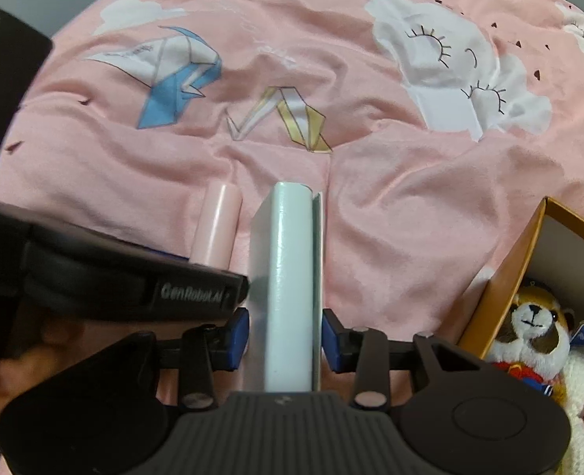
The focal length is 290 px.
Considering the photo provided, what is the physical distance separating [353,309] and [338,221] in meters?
0.062

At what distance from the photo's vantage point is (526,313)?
12.5 centimetres

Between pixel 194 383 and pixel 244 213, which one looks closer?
pixel 194 383

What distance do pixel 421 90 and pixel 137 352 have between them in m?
0.309

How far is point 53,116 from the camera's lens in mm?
164

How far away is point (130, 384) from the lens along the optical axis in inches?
2.18

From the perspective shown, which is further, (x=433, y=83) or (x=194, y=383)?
(x=433, y=83)

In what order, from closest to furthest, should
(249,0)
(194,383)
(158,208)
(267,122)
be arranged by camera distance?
(194,383) → (158,208) → (267,122) → (249,0)

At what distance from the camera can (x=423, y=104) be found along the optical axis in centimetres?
24.7

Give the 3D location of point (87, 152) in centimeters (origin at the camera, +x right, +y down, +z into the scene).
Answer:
(-14.6, -6.3, 17.0)

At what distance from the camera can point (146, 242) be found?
7.62 inches

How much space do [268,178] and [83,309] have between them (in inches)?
6.86

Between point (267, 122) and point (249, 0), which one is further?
point (249, 0)

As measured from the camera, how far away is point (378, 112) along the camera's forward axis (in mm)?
233

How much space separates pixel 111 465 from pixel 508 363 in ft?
0.579

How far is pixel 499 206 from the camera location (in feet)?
0.594

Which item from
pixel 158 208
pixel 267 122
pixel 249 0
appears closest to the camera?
pixel 158 208

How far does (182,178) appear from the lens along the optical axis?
0.216 meters

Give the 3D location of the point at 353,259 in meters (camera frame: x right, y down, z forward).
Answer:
(0.042, 0.014, 0.199)

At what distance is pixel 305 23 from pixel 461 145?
212mm

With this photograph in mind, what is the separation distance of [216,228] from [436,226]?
0.493ft

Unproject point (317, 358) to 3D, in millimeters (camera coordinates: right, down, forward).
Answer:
(11, 51, 120)

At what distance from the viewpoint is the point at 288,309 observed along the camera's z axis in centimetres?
12.3
